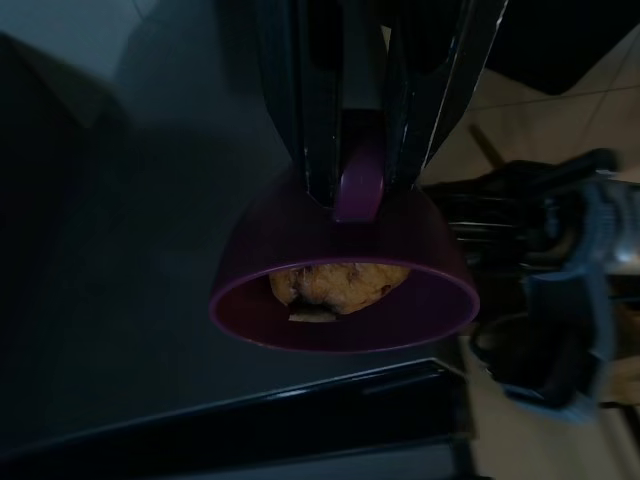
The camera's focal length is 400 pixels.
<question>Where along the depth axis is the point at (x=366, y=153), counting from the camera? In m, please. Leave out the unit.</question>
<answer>0.084</answer>
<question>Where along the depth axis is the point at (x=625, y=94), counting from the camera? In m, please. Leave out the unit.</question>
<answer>1.037</answer>
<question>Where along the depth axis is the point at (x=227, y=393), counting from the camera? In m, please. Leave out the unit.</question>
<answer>0.416</answer>
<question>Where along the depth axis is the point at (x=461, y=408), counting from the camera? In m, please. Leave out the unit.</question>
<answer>0.371</answer>
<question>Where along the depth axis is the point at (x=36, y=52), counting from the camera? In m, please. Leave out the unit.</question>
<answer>0.878</answer>
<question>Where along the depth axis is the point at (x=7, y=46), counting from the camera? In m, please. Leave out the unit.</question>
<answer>0.856</answer>
